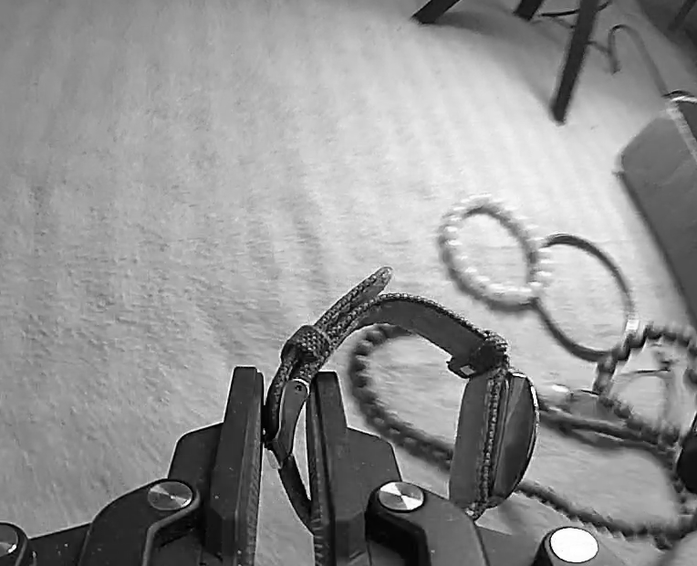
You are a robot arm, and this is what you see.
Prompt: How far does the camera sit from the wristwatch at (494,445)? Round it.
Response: Approximately 5 inches

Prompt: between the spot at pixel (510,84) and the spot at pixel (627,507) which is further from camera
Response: The spot at pixel (510,84)

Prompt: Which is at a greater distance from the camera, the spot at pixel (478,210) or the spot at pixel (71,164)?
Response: The spot at pixel (478,210)

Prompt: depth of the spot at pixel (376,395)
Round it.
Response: Approximately 8 inches

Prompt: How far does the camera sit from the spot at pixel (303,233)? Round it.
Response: Approximately 9 inches

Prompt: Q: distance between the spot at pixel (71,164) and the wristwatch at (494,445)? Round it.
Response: Approximately 8 inches

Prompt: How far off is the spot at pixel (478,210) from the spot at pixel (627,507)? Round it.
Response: Approximately 6 inches

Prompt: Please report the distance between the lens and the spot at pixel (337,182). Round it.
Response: Approximately 10 inches

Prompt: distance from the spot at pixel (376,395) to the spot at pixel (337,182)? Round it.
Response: Approximately 4 inches

